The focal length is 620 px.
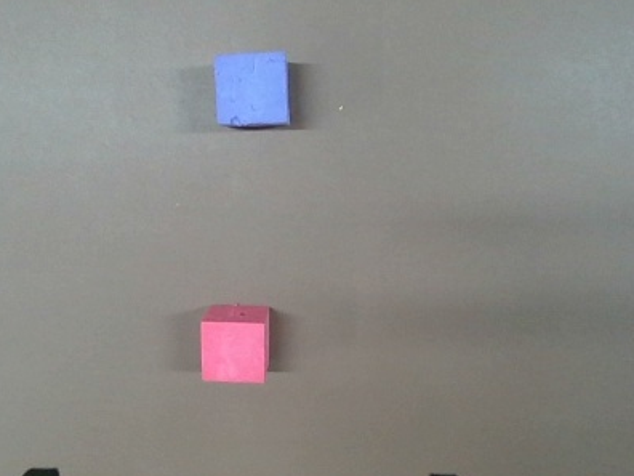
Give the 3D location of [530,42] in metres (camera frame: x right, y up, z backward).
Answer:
(0.196, 0.180, -0.593)

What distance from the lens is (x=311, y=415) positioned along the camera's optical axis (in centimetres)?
64.6

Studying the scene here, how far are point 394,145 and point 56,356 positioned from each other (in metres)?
0.410

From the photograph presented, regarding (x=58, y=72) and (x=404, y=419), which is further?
(x=404, y=419)

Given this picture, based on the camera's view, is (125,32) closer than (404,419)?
Yes

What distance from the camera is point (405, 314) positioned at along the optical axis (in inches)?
24.82

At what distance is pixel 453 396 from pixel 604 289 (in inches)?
7.21

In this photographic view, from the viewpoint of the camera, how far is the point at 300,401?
64.4 centimetres

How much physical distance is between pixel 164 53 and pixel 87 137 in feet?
0.362

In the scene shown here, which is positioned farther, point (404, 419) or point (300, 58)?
point (404, 419)

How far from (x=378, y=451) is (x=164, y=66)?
44.7cm

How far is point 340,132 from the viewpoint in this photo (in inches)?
23.78

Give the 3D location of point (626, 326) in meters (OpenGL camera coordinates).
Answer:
(0.310, -0.089, -0.633)

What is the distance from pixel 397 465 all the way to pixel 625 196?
1.162 feet

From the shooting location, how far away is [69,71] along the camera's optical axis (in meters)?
0.593

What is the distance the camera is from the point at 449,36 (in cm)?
59.2

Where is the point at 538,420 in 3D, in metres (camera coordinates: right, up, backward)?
(0.231, -0.191, -0.648)

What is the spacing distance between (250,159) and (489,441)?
38.3cm

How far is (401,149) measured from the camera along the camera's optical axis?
23.89 inches

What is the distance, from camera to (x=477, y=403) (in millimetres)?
645

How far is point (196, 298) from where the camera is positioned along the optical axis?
62.7cm
